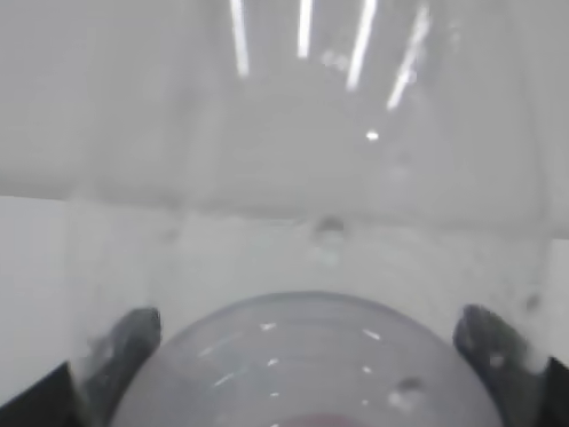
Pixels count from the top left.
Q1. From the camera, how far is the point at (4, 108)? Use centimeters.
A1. 38.2 cm

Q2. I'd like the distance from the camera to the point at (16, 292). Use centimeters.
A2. 31.4 cm

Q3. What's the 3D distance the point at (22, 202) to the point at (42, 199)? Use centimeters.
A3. 1.3 cm

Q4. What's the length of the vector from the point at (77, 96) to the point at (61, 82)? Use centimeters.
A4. 1.2 cm

